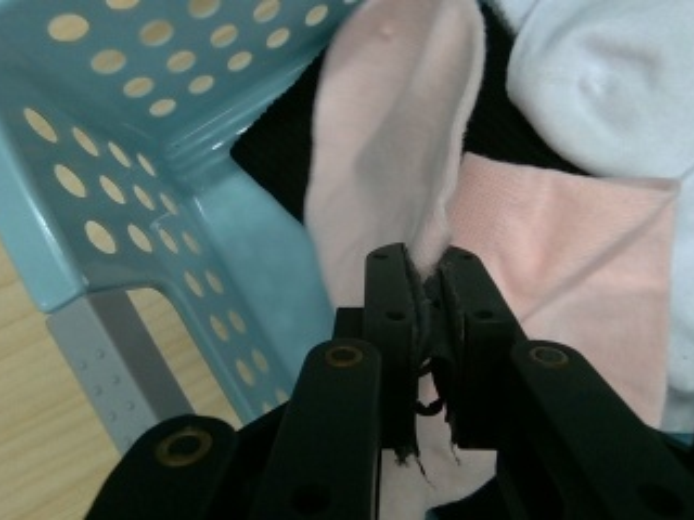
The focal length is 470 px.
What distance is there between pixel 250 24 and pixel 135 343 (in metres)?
0.101

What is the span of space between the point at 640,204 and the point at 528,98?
5.1cm

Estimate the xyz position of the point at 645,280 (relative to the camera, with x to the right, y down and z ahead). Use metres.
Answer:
(0.094, 0.007, 0.142)

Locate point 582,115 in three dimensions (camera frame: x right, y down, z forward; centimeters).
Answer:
(7.7, -4.7, 14.9)

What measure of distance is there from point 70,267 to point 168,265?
3.8 centimetres

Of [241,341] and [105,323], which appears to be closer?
[105,323]

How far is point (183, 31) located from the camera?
0.135 metres

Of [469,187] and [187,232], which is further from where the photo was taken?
[187,232]

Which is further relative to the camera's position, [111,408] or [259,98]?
[259,98]

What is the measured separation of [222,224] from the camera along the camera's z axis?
180mm

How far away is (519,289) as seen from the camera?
0.134 m

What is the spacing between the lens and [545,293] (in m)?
0.134

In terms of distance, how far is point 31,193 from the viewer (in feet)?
0.329

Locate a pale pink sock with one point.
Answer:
(387, 139)

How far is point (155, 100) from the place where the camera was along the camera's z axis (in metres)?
0.155

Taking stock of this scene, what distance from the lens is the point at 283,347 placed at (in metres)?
0.177

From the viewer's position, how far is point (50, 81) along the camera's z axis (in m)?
0.123
